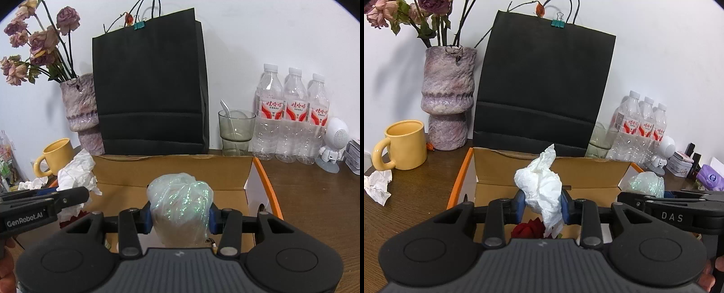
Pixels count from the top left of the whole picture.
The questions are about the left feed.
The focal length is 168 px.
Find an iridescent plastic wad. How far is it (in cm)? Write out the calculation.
Location: (180, 198)
Endpoints: (150, 210), (209, 210)
Apparent span = 209 − 150 = 59 px
Real span ≈ 4.2 cm
Distance = focal length × real span ÷ apparent span = 168 × 4.2 ÷ 59 = 12.0 cm
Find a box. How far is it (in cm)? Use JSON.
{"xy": [265, 180], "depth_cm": 19.6}
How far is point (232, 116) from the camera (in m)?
0.381
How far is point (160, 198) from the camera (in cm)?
11.9
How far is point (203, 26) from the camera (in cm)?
29.1
